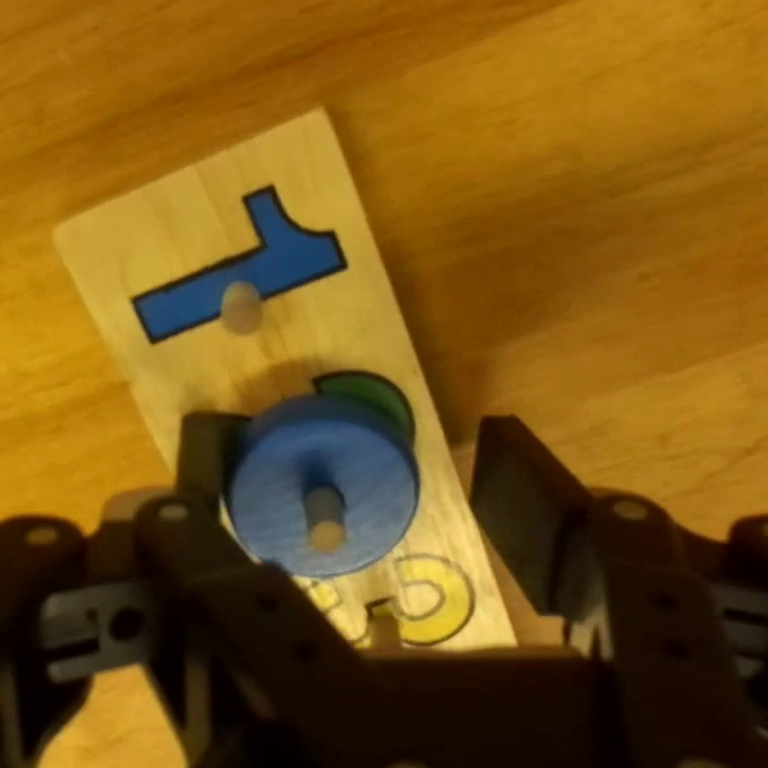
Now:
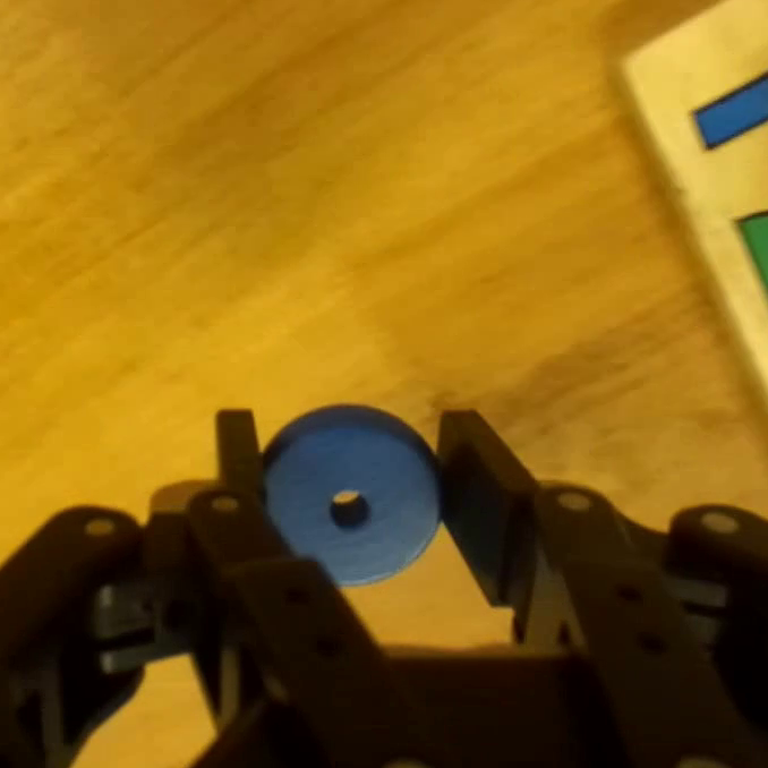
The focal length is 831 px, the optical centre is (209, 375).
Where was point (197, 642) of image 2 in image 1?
on the gripper
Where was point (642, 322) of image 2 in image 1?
hidden
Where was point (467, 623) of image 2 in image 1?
out of view
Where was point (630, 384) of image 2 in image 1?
hidden
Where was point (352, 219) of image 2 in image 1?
out of view
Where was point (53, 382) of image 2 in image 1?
out of view
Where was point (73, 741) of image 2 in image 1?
on the gripper
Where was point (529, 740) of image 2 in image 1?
on the gripper
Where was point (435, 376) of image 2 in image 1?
out of view
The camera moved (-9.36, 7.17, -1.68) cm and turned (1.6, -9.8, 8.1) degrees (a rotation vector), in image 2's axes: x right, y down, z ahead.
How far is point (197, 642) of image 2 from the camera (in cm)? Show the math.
Same point in image 1: it moves with the camera, so can't triangulate
Depth ~ 12.0 cm
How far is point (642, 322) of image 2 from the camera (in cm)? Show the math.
Same point in image 1: hidden, so can't triangulate
Depth ~ 21.5 cm
